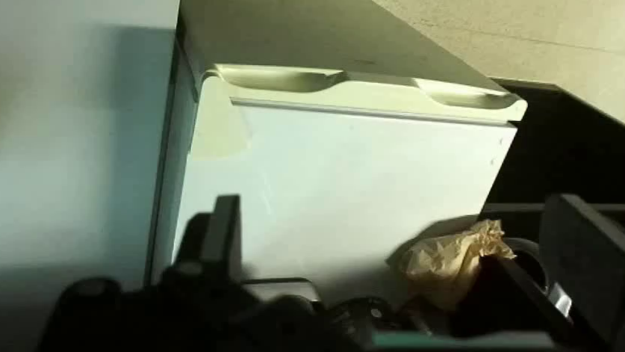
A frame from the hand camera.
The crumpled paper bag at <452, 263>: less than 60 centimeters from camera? no
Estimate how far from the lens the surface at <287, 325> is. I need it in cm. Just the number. 9.3
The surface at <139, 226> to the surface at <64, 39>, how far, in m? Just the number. 0.331
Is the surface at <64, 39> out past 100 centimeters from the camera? no
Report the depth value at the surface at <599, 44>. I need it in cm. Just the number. 188.4
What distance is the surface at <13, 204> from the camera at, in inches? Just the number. 32.2
